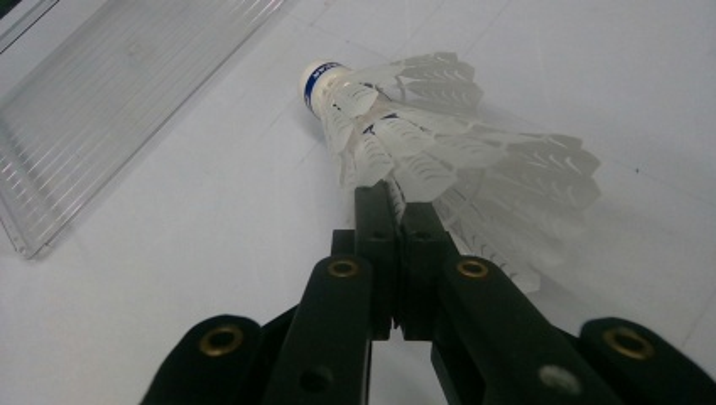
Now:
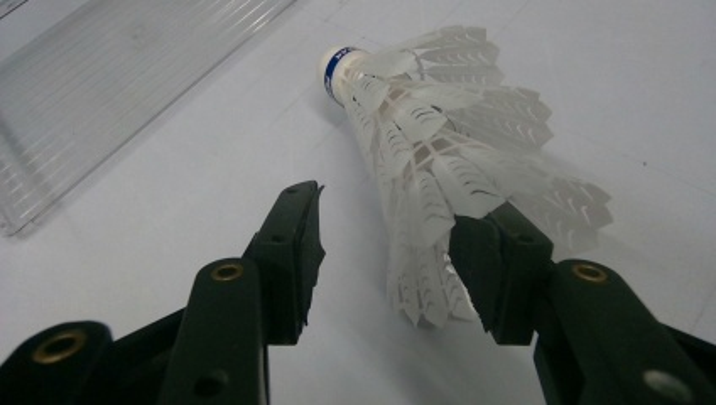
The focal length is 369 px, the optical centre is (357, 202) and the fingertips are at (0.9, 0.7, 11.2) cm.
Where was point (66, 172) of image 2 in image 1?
[74, 195]
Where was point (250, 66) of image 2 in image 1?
[238, 79]
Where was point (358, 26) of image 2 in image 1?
[343, 29]
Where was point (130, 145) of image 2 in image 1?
[130, 166]
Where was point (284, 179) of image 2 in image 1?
[271, 197]
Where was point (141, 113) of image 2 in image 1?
[139, 132]
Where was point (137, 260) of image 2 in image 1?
[139, 281]
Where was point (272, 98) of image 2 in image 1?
[259, 113]
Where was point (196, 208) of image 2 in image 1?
[191, 228]
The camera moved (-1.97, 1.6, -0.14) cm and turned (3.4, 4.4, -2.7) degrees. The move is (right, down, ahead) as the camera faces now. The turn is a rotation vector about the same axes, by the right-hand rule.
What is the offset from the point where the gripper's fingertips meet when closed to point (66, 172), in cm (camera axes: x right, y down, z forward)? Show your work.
Match in image 1: (74, 195)
Lens distortion: small
Corrected for the turn = (74, 195) rotated by (-3.4, -4.4, 2.7) degrees = (26, 202)
Shift in x = 26 - 66 = -40 px
Pixels from centre = 26 - 357 = -331 px
Depth = (focal length * move right - pixels from centre * move ahead) / shift = (369 * (-1.97) - (-331) * (-0.14)) / (-40) = (-726.93 - 46.34) / (-40) = -773.27 / (-40) = 19.3 cm
Right of the camera: about -15.4 cm
Down from the camera: about -1.6 cm
Offset = (right, down, depth) - fingertips = (-15.4, -1.6, 19.3) - (0.9, 0.7, 11.2) = (-16.3, -2.3, 8.1) cm
Between the fingers? no
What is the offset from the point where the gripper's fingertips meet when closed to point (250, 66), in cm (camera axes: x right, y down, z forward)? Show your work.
Match in image 1: (238, 79)
Lens distortion: small
Corrected for the turn = (238, 79) rotated by (-3.4, -4.4, 2.7) degrees = (214, 94)
Shift in x = 214 - 250 = -36 px
Pixels from centre = 214 - 357 = -143 px
Depth = (focal length * move right - pixels from centre * move ahead) / shift = (369 * (-1.97) - (-143) * (-0.14)) / (-36) = (-726.93 - 20.02) / (-36) = -746.95 / (-36) = 20.7 cm
Right of the camera = (x - centre x) * depth / focal length = (250 - 357) * 20.7 / 369 = -6.0 cm
Down from the camera = (y - centre y) * depth / focal length = (66 - 202) * 20.7 / 369 = -7.6 cm
Offset = (right, down, depth) - fingertips = (-6.0, -7.6, 20.7) - (0.9, 0.7, 11.2) = (-6.9, -8.3, 9.5) cm
Between the fingers? no
